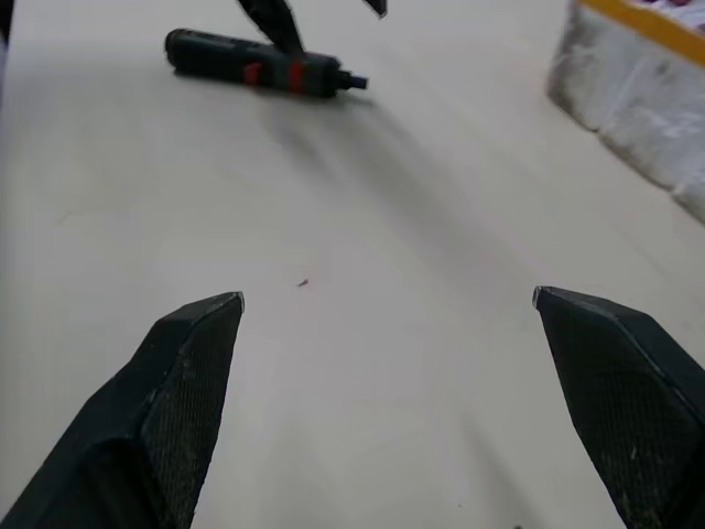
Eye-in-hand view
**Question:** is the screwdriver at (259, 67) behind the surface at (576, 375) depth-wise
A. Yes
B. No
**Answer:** A

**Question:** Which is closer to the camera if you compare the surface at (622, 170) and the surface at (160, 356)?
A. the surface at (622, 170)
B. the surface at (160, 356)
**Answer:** B

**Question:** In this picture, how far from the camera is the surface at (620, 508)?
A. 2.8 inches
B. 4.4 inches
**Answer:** A

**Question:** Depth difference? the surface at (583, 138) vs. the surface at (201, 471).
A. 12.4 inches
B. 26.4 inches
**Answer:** A

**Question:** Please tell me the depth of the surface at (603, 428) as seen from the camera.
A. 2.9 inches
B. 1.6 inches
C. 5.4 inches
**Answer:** A

